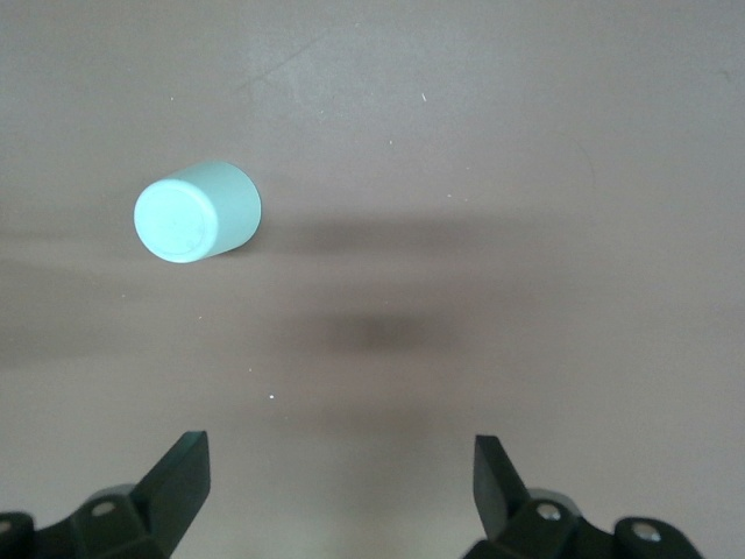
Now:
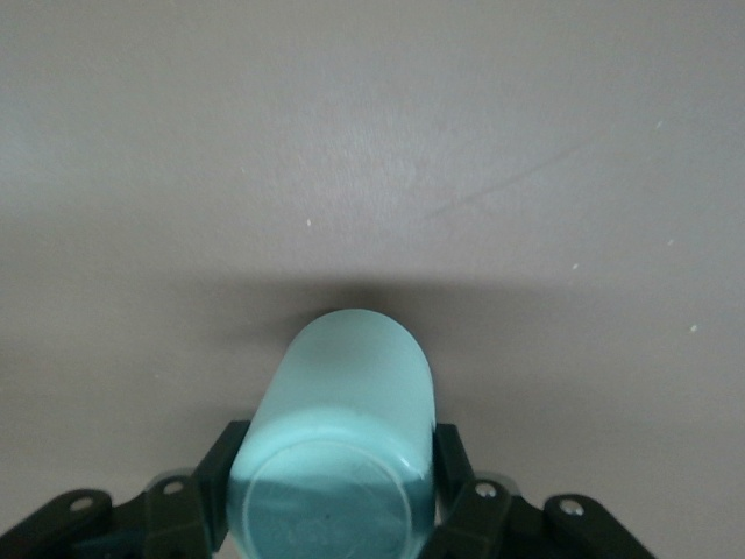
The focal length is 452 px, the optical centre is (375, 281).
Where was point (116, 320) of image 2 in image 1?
[74, 165]
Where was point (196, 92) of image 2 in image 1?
[91, 22]
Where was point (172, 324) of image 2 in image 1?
[106, 165]
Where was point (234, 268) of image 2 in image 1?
[134, 129]
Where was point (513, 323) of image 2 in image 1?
[293, 147]
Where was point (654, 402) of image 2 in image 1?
[376, 187]
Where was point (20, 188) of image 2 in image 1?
out of view
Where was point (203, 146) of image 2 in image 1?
[102, 56]
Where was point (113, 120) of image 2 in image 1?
[45, 42]
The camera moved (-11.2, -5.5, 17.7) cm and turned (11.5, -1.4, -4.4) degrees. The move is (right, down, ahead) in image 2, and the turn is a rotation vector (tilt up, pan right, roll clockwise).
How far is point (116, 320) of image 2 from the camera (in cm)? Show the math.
Match in image 1: (74, 165)
Lens distortion: small
Without the rotation = (74, 165) rotated by (-11.5, 1.4, 4.4) degrees = (106, 238)
Shift in y = 238 - 320 = -82 px
Pixels from centre = 238 - 281 = -43 px
Depth = (focal length · move down - pixels from centre · move ahead) / shift = (452 · (-5.5) - (-43) · 17.7) / (-82) = (-2486 - (-761.1)) / (-82) = -1724.9 / (-82) = 21.0 cm
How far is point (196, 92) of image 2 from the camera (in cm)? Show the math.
Match in image 1: (91, 22)
Lens distortion: small
Without the rotation = (91, 22) rotated by (-11.5, 1.4, 4.4) degrees = (146, 116)
Shift in x = 146 - 196 = -50 px
Pixels from centre = 146 - 375 = -229 px
Depth = (focal length · move right - pixels from centre · move ahead) / shift = (452 · (-11.2) - (-229) · 17.7) / (-50) = (-5062.4 - (-4053.3)) / (-50) = -1009.1 / (-50) = 20.2 cm
